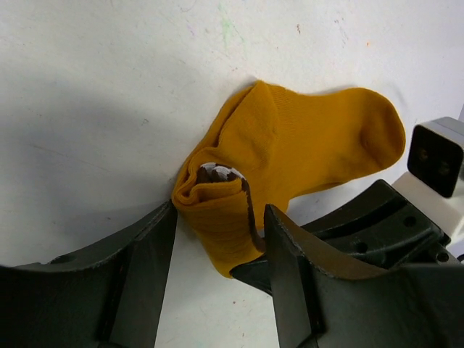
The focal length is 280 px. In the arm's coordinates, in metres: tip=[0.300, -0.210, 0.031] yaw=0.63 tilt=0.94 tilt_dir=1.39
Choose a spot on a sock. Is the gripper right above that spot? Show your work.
Sock: at (292, 144)
Going straight down, the gripper lands at: (219, 209)
Offset right in the image ≈ 0.079 m
Offset up in the image ≈ 0.023 m
Image right, in the arm's axes = (cos(yaw), sin(yaw)) = (cos(0.63), sin(0.63)) = (0.808, 0.589)
Image up, in the arm's axes = (-sin(yaw), cos(yaw)) = (-0.589, 0.808)
Move = offset right × image right + offset up × image up = 0.079 × (0.808, 0.589) + 0.023 × (-0.589, 0.808) = (0.050, 0.065) m
New position = tip + move = (0.300, -0.210) + (0.050, 0.065) = (0.350, -0.145) m
Length of the move = √(0.050² + 0.065²) = 0.082 m
Lined up (within 0.02 m)? 0.082 ≥ 0.02, so no
